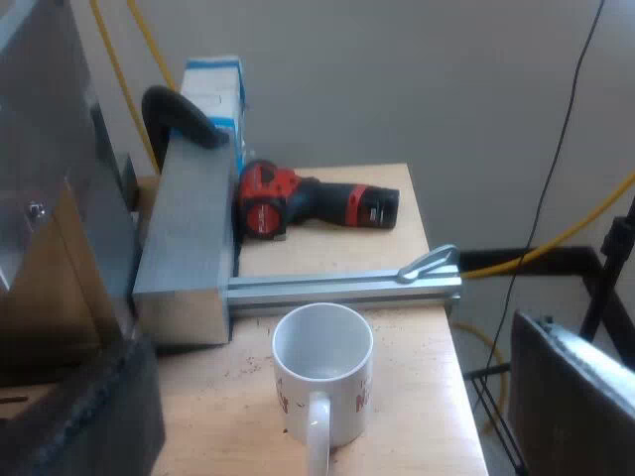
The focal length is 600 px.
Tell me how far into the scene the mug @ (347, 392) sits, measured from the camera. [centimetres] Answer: 46.0 centimetres.
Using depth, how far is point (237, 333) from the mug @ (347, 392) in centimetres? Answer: 17.8 centimetres.
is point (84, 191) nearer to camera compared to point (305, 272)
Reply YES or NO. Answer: YES.
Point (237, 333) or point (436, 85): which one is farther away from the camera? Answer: Point (436, 85).
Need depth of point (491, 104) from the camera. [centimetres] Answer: 128.2 centimetres.
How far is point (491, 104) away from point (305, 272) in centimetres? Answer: 79.4 centimetres.
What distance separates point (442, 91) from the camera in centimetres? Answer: 126.0 centimetres.
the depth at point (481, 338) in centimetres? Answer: 150.8 centimetres.
